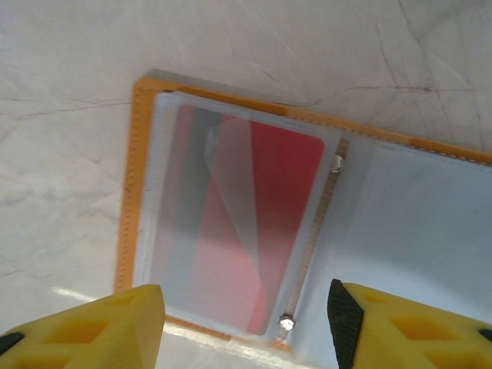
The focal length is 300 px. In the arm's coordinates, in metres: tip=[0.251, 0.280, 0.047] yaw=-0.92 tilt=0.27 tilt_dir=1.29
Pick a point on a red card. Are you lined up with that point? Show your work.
Red card: pixel (254, 231)
Spot straight below the gripper: (257, 260)
Gap right in the image ≈ -0.002 m
Gap up in the image ≈ 0.013 m
Image right, in the arm's axes = (cos(yaw), sin(yaw)) = (cos(-0.92), sin(-0.92)) = (0.606, -0.796)
Image up, in the arm's axes = (-sin(yaw), cos(yaw)) = (0.796, 0.606)
Move = gap right × image right + gap up × image up = -0.002 × (0.606, -0.796) + 0.013 × (0.796, 0.606) = (0.009, 0.009) m
New position = tip + move = (0.251, 0.280) + (0.009, 0.009) = (0.260, 0.289) m
Distance to move = √(0.009² + 0.009²) = 0.013 m
Lined up (within 0.02 m)? 0.013 < 0.02, so yes
